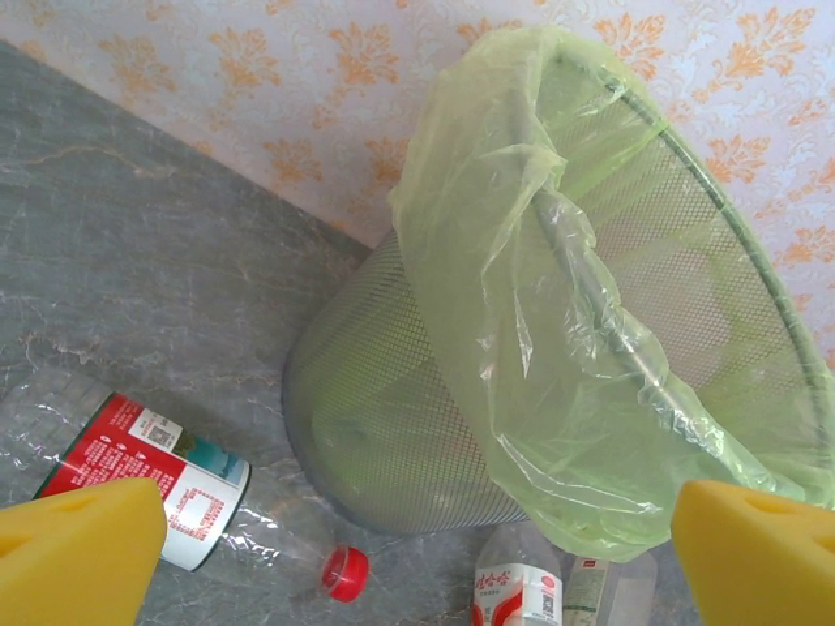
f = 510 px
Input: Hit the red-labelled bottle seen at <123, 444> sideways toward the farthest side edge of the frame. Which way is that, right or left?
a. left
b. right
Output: b.
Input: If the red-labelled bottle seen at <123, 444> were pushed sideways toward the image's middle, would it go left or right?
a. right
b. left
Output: a.
